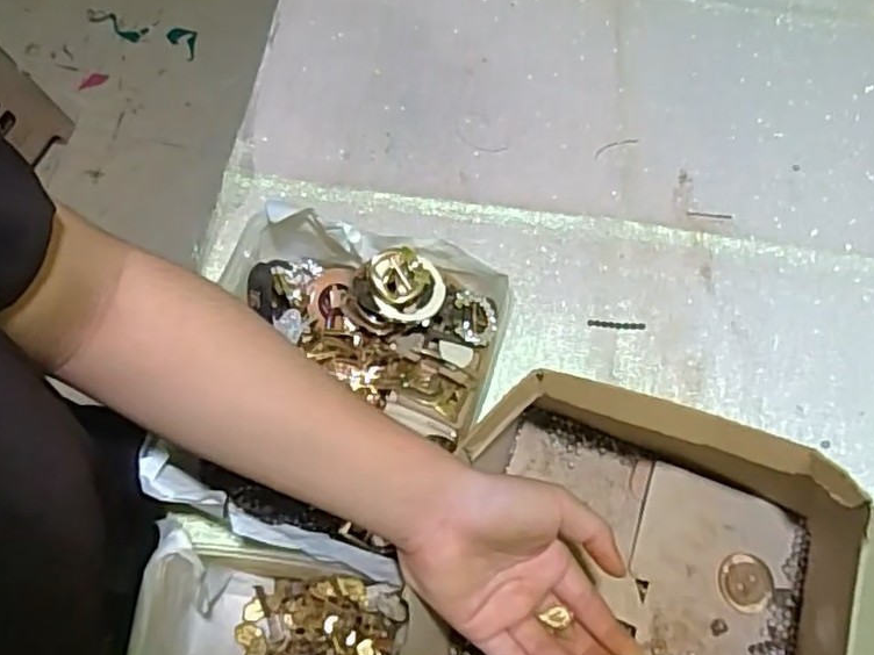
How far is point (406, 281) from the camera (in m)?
0.472
